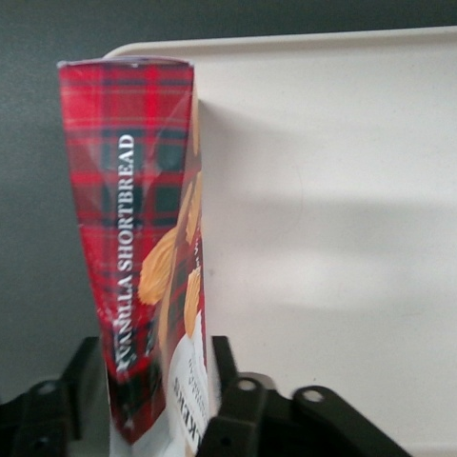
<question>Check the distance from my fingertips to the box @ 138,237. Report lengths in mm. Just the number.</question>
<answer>77</answer>
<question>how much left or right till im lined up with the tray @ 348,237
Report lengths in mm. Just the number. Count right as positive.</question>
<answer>+112</answer>
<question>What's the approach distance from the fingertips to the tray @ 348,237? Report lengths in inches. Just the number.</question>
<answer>2.4</answer>
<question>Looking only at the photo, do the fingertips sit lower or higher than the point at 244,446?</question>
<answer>higher</answer>
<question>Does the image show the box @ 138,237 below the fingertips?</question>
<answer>no</answer>
